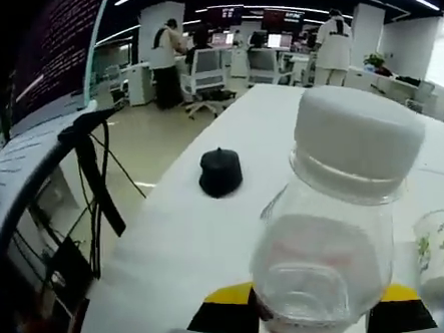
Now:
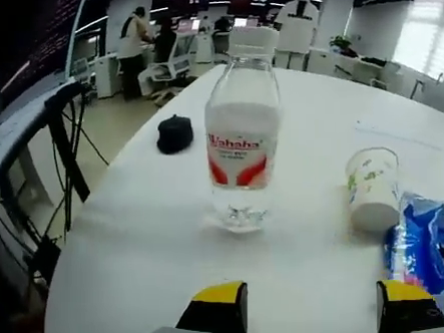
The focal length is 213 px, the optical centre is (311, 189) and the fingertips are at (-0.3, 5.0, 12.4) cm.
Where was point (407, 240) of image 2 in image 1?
out of view
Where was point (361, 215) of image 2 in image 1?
[433, 283]
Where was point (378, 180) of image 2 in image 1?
out of view
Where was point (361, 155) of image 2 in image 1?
[433, 217]
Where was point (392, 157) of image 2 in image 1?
out of view
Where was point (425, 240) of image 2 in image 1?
out of view
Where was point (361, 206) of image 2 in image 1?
[436, 277]
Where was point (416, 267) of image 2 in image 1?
out of view
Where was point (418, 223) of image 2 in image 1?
out of view
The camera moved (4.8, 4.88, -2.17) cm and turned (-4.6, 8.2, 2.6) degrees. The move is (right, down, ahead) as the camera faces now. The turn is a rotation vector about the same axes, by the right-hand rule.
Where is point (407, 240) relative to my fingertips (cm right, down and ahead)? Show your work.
Same point in image 1: out of view, so can't triangulate
Depth by eye ≈ 20.8 cm
Right of the camera ≈ 10.3 cm
Down from the camera ≈ 5.4 cm
Offset = (right, down, depth) − fingertips = (10.3, 5.4, 20.8) − (-0.3, 5.0, 12.4) = (10.6, 0.4, 8.4) cm
Between the fingers? no
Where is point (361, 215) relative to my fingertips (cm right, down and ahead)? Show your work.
Same point in image 1: (433, 283)
Lens distortion: too large to triangulate
Depth by eye ≈ 21.8 cm
Right of the camera = (x − centre x) × depth / focal length = (361 − 311) × 21.8 / 213 = 5.1 cm
Down from the camera = (y − centre y) × depth / focal length = (215 − 189) × 21.8 / 213 = 2.7 cm
Offset = (right, down, depth) − fingertips = (5.1, 2.7, 21.8) − (-0.3, 5.0, 12.4) = (5.4, -2.3, 9.4) cm
Between the fingers? no
